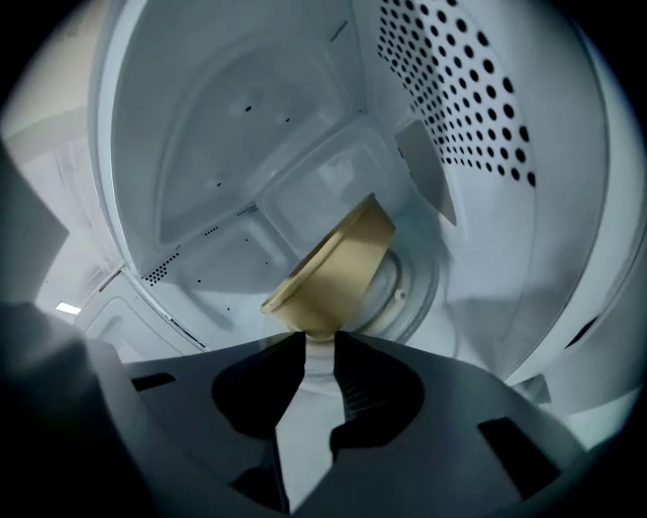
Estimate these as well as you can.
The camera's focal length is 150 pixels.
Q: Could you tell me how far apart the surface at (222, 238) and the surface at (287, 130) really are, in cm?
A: 20.8 cm
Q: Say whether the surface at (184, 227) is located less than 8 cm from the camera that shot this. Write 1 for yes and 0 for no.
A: 0
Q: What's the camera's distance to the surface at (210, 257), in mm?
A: 220 mm
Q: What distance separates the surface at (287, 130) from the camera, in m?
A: 0.168 m
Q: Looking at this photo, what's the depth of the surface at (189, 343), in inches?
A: 5.9 in
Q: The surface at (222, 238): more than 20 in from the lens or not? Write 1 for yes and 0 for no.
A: 0
